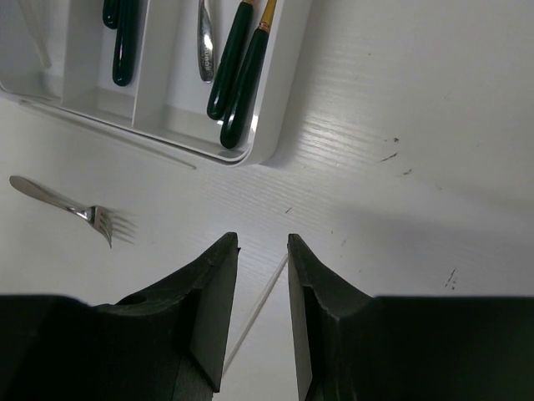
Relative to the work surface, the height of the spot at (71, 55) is 1.2 in.
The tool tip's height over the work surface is 3.7 in.
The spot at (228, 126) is 0.7 in above the work surface.
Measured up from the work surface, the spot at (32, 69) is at 0.6 in.
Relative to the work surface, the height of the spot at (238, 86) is 0.6 in.
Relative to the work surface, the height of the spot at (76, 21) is 1.2 in.
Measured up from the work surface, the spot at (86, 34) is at 0.8 in.
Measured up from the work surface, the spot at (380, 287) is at 0.0 in.
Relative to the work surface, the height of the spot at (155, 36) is 1.0 in.
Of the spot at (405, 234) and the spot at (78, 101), the spot at (405, 234) is lower.
